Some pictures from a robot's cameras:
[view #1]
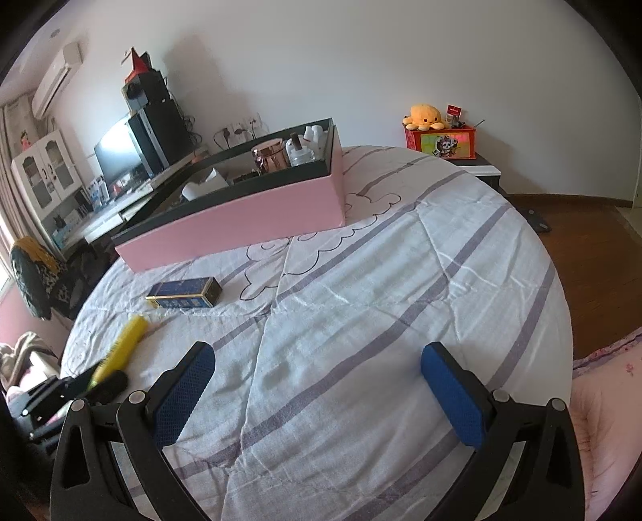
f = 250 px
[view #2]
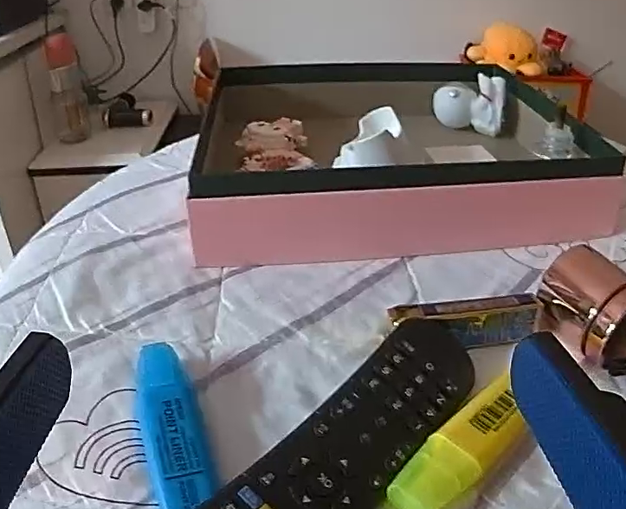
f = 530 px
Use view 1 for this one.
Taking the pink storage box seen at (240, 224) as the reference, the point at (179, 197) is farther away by 15 cm.
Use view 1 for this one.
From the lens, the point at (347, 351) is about 12 cm away.
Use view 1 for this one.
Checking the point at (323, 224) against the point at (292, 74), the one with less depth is the point at (323, 224).
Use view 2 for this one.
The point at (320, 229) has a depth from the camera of 30 cm.
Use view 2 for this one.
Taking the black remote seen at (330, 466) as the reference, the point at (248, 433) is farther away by 3 cm.
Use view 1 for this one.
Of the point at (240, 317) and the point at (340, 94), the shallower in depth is the point at (240, 317).
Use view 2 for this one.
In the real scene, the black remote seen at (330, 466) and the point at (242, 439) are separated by 5 cm, point to point.
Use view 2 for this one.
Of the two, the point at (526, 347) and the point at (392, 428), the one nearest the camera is the point at (526, 347).
